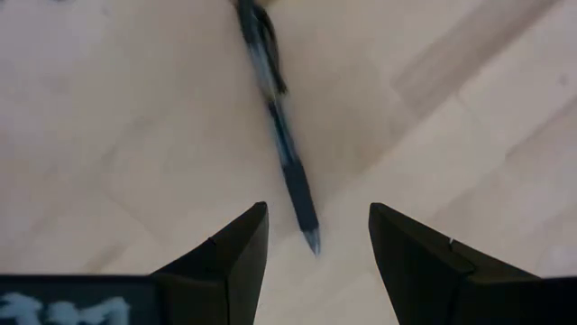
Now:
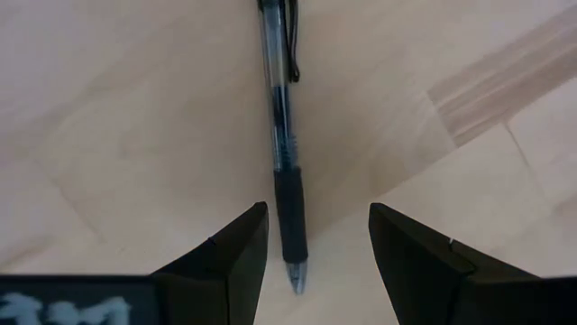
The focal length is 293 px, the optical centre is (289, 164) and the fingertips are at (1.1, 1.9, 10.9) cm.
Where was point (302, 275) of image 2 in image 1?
[317, 240]
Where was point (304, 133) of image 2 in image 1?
[299, 130]
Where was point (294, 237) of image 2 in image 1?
[306, 211]
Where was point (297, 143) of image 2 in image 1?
[295, 141]
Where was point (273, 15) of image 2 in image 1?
[258, 50]
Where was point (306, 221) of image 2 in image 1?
[312, 198]
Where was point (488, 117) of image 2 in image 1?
[441, 95]
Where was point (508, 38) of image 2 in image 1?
[447, 26]
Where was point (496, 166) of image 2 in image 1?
[455, 131]
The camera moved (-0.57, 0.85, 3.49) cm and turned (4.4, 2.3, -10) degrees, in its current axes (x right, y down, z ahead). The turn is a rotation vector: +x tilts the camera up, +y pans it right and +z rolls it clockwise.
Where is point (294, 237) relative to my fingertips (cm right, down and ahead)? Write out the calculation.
Same point in image 1: (306, 211)
Lens distortion: small, but the parallax is too slight for a reliable depth
Depth ≈ 12.2 cm
Right of the camera = (x - centre x) × depth / focal length = (294 - 289) × 12.2 / 293 = 0.2 cm
Down from the camera = (y - centre y) × depth / focal length = (237 - 164) × 12.2 / 293 = 3.0 cm
From the fingertips = (right, down, depth) - fingertips = (0.2, 3.0, 12.2) - (1.1, 1.9, 10.9) = (-0.9, 1.1, 1.3) cm
If I closed now, would that point be between the fingertips? maybe
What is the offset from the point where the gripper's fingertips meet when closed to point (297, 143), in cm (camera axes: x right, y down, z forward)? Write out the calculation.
Same point in image 1: (295, 141)
Lens distortion: small
With the camera's turn undone = (295, 141) rotated by (-4.4, -2.3, 10) degrees = (285, 164)
Disparity in y = 164 - 143 = 21 px
Pixels from centre = 164 - 164 = 0 px
Depth = (focal length × move down - pixels from centre × move ahead) / disparity = (293 × 0.85 - 0 × 3.49) / 21 = (249.05 - 0) / 21 = 249.05 / 21 = 11.9 cm
Right of the camera = (x - centre x) × depth / focal length = (297 - 289) × 11.9 / 293 = 0.3 cm
Down from the camera = (y - centre y) × depth / focal length = (143 - 164) × 11.9 / 293 = -0.9 cm
From the fingertips = (right, down, depth) - fingertips = (0.3, -0.9, 11.9) - (1.1, 1.9, 10.9) = (-0.8, -2.8, 1.0) cm
If I closed now, would that point be between the fingertips? no
